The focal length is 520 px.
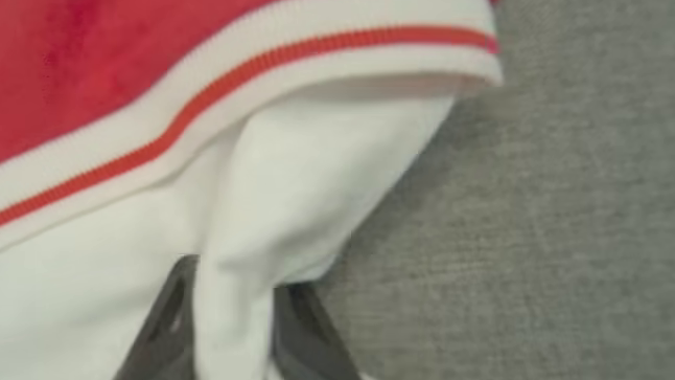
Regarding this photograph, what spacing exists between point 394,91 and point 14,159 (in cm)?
7.4

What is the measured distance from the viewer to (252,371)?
74mm

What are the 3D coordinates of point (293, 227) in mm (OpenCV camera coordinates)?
(-7, 6, 80)

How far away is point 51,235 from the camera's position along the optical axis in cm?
8.9

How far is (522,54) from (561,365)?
0.183 ft

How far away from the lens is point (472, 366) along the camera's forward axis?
0.283 ft

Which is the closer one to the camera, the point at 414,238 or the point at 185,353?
the point at 185,353

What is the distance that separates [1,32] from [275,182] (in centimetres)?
7.6

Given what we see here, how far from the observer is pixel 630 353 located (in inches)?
3.40

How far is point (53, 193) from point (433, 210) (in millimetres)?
70

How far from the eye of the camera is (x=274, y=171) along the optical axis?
0.080 metres

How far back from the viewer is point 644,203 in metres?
0.095

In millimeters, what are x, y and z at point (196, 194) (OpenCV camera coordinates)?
(-25, 1, 91)

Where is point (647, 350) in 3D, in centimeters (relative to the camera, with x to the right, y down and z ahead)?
(4.6, 2.4, 8.6)

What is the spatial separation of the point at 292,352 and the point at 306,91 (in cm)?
4.0

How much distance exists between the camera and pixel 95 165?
3.67 inches

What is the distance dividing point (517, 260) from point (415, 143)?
26 millimetres

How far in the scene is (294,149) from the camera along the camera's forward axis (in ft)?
0.267

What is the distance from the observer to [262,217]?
7.9 centimetres
